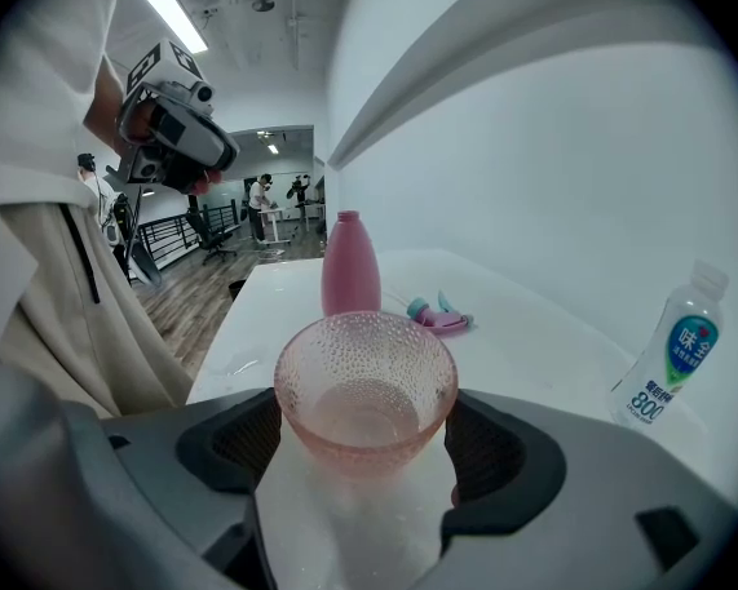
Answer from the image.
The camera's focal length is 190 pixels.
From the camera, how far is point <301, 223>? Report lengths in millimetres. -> That's 4875mm.
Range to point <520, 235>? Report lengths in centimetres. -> 42.0cm, roughly.
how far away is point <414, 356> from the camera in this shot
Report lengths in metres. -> Estimated at 0.098m.
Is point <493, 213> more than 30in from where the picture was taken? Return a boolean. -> False
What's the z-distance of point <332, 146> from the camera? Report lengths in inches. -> That's 83.7in.
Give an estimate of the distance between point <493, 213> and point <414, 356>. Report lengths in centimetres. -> The distance is about 57.9cm.
